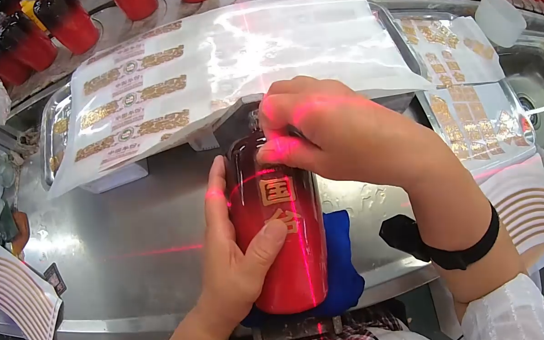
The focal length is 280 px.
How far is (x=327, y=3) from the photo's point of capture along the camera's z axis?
409 mm

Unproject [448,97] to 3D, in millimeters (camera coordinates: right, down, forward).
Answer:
(311, -129, 410)

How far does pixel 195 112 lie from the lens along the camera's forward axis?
0.340m

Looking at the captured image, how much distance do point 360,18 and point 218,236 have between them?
1.321 feet

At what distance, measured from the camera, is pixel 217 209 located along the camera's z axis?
0.240 m

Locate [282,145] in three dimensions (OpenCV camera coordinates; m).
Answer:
(0.008, -0.018, 0.208)

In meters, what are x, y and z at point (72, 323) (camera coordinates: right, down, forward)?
(-0.308, 0.240, 0.305)

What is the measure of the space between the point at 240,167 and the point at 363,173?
11.7 cm

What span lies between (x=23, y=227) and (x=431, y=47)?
0.855 metres

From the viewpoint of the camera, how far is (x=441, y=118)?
1.290ft

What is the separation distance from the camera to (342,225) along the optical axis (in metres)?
0.328

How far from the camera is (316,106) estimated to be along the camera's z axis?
17.5 centimetres

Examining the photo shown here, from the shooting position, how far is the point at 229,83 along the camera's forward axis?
0.359 meters

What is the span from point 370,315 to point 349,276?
0.531 feet

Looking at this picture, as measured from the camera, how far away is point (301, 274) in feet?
0.769

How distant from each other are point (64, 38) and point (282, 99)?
51.5 cm

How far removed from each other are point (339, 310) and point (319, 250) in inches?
3.61

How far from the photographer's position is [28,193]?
0.395m
